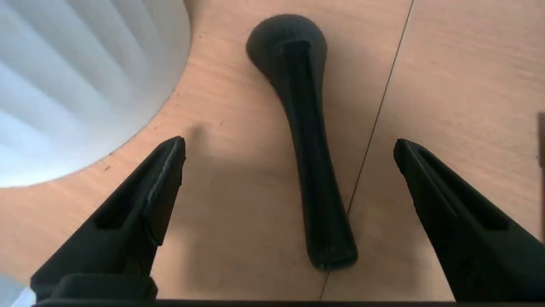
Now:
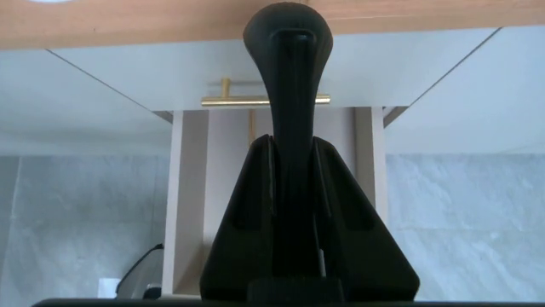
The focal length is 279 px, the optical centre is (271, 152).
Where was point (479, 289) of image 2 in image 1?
out of view
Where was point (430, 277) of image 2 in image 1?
out of view
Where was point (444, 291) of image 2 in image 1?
out of view
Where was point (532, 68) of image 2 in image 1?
out of view
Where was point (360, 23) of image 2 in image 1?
out of view
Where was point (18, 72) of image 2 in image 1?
out of view
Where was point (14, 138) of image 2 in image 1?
out of view
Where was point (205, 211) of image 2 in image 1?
out of view
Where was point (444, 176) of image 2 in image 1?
out of view
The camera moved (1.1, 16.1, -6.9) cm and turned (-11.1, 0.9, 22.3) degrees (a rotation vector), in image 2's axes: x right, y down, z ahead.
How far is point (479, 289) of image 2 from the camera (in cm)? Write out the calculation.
Same point in image 1: out of view, so can't triangulate
Depth ≈ 79.9 cm
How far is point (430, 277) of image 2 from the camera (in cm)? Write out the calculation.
Same point in image 1: out of view, so can't triangulate
Depth ≈ 81.4 cm
